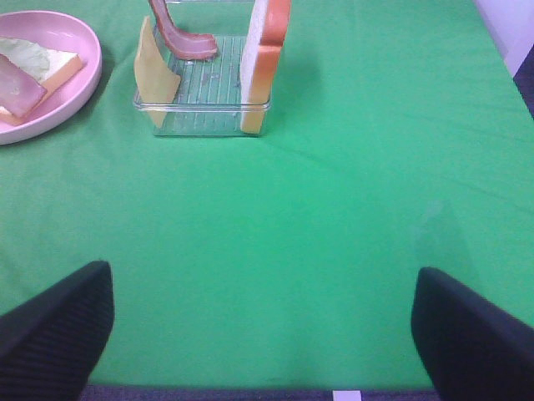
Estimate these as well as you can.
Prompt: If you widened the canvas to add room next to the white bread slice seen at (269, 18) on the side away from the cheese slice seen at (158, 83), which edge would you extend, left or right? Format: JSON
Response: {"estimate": "right"}

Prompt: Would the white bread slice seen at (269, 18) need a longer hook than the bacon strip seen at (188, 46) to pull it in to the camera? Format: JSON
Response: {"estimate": "no"}

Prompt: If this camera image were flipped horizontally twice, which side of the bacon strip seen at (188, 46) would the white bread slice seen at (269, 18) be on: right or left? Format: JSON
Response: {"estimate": "right"}

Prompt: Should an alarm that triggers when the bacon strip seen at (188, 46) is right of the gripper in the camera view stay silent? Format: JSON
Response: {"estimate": "yes"}

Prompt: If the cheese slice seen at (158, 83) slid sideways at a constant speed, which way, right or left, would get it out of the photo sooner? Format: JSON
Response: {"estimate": "left"}

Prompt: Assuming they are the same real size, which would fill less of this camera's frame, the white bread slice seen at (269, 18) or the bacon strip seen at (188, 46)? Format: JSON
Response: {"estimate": "the bacon strip"}

